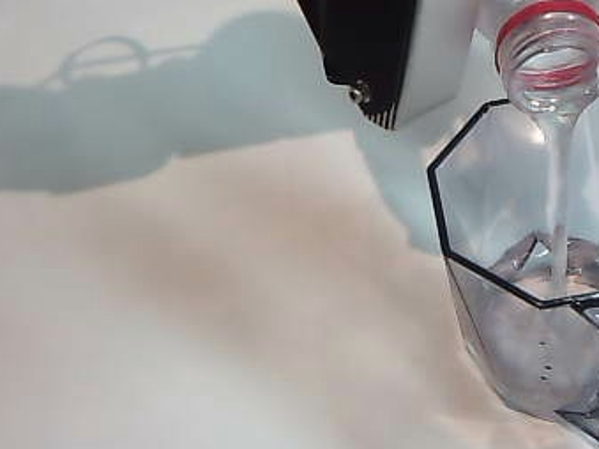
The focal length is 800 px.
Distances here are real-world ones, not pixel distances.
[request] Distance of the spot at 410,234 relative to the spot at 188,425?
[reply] 12.1 cm.
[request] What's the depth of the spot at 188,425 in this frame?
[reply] 32.6 cm.
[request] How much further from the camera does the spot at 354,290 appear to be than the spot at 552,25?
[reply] 14.1 cm.
